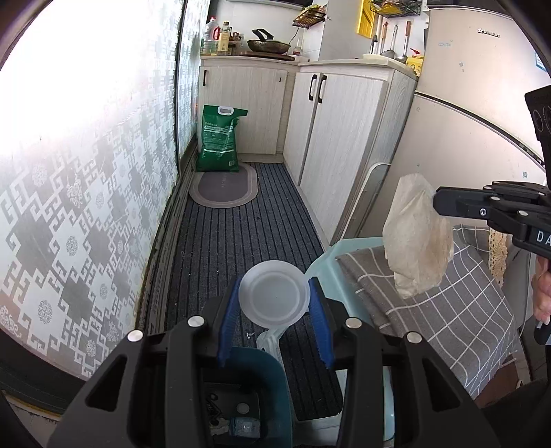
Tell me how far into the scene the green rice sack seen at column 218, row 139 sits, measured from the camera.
~114 cm.
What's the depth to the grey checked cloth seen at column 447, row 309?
~17 cm.
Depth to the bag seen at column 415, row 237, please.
~11 cm.
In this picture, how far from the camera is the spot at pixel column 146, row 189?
~50 cm.
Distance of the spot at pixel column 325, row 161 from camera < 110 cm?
Yes.
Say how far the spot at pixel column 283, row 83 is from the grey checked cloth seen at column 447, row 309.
~133 cm.
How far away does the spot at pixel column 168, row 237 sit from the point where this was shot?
~69 cm.
